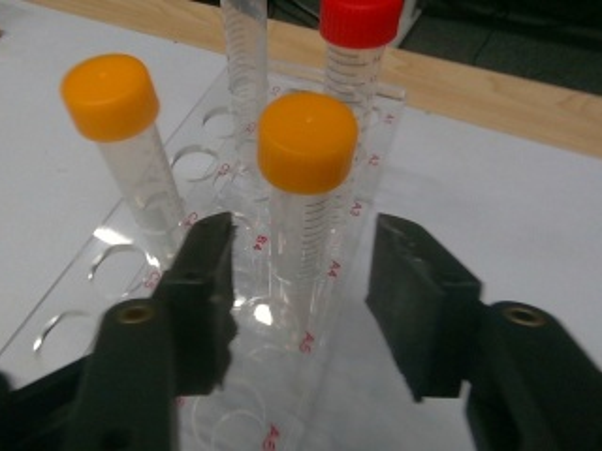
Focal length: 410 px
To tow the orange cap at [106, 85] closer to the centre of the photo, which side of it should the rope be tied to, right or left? right
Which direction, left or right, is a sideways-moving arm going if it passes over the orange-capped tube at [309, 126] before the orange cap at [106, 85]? left
